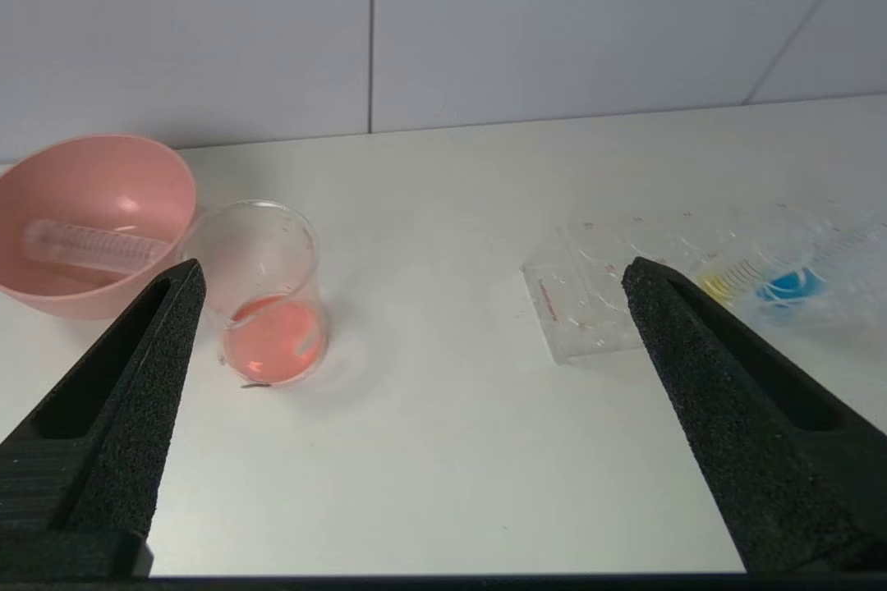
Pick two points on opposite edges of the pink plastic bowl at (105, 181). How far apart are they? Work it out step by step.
Physical size ≈ 14.6 cm
Opposite edges: (6, 293), (166, 147)
Apparent size = √((166 − 6)² + (293 − 147)²) = 217 px
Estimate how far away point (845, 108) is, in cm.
54.3
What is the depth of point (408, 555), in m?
0.32
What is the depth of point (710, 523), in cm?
32.9
